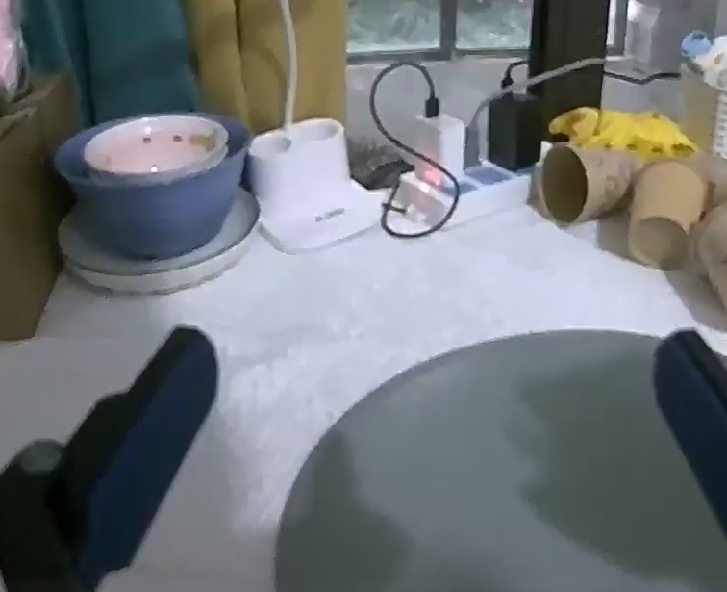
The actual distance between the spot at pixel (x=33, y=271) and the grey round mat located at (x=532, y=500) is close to 36.5 centimeters.
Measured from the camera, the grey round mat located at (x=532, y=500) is 27.8 centimeters away.
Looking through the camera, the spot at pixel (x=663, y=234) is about 42.5 centimeters away.
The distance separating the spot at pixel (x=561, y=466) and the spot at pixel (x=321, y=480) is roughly 12.5 centimeters.
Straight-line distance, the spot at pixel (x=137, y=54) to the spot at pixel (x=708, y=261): 50.3 centimeters.
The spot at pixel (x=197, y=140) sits 49.2 centimeters from the camera.
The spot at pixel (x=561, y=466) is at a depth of 29.5 centimeters.
